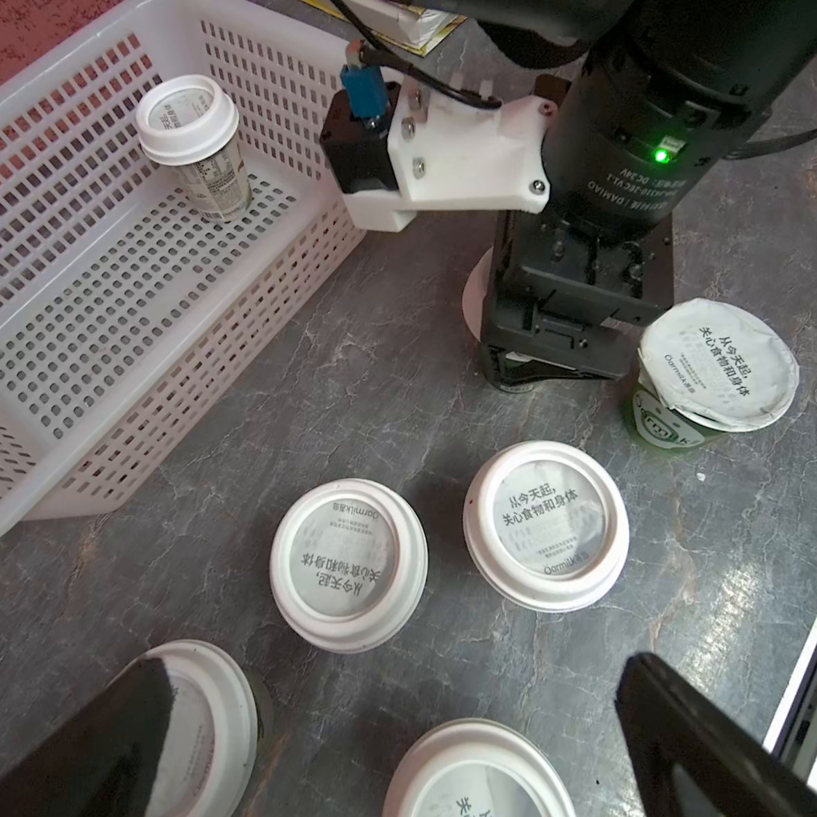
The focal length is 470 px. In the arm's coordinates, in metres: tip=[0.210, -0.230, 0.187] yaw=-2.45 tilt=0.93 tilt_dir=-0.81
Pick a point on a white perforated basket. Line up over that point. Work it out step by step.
White perforated basket: pixel (7, 322)
Spot straight below the gripper: (428, 665)
Error right in the picture: about -0.323 m
Error up in the picture: about 0.229 m
Picture right, in the arm's axes = (cos(yaw), sin(yaw)) = (cos(-2.45), sin(-2.45)) = (-0.770, -0.638)
Picture up, in the arm's axes = (-sin(yaw), cos(yaw)) = (0.638, -0.770)
Move = error right * picture right + error up * picture up = -0.323 * (-0.770, -0.638) + 0.229 * (0.638, -0.770) = (0.395, 0.030) m
Target = tip + move = (0.210, -0.230) + (0.395, 0.030) = (0.605, -0.200) m
Distance to move = sqrt(0.395^2 + 0.030^2) = 0.396 m
Already lined up (within 0.02 m)? 0.396 >= 0.02, so no
